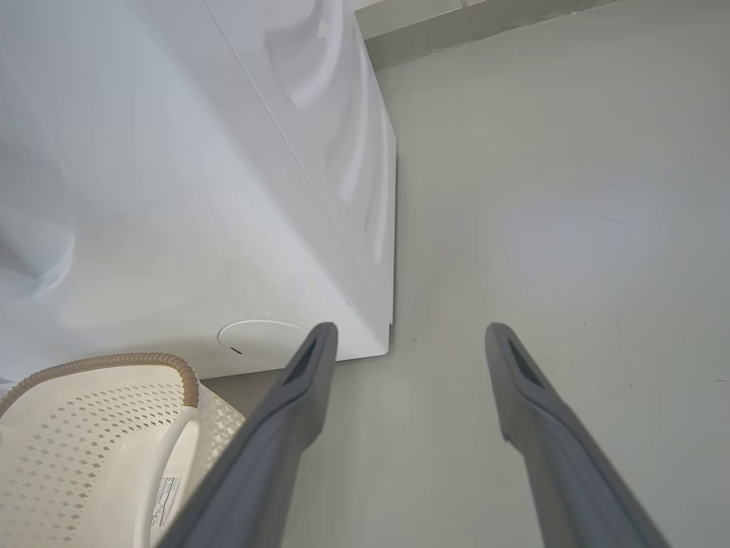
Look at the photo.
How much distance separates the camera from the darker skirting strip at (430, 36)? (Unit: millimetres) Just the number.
785
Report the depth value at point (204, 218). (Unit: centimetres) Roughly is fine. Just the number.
25
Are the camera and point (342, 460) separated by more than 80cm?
no
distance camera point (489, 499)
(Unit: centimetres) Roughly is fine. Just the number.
32
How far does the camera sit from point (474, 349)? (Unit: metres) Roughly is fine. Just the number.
0.40
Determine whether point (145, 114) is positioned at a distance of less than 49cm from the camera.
yes
